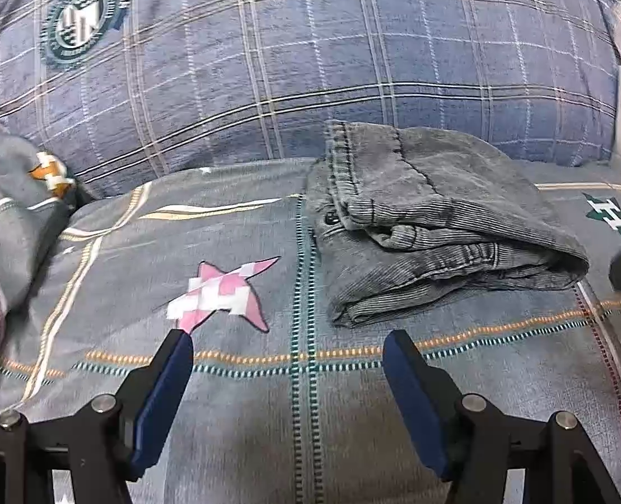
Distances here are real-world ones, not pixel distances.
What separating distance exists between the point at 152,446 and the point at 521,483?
18.7 cm

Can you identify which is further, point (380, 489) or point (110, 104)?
point (110, 104)

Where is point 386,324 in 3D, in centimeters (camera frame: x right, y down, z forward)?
(5.1, 4.8, 22.4)

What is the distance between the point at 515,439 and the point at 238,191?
358 millimetres

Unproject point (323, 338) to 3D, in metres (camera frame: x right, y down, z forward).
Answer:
(0.009, 0.056, 0.218)

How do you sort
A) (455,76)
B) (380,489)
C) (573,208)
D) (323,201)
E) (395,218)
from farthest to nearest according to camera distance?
(455,76), (573,208), (323,201), (395,218), (380,489)

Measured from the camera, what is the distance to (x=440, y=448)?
6.8 cm

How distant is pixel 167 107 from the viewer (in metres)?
0.382

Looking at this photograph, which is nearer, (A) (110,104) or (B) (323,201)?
(B) (323,201)

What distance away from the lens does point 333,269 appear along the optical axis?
21.6cm

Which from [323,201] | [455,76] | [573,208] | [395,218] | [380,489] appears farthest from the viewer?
[455,76]

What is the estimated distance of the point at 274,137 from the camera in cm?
41.9

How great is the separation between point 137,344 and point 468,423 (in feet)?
0.703

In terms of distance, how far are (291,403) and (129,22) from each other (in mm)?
474

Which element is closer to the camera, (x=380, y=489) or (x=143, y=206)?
(x=380, y=489)

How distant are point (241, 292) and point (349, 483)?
5.68 inches

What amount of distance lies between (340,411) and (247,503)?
0.246 ft

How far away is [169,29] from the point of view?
345 millimetres

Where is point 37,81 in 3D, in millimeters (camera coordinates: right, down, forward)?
(-390, -247, 332)

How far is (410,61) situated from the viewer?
0.392 m

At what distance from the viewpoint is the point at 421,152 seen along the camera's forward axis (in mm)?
291

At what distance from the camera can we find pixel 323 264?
0.765ft

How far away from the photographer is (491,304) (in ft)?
0.753
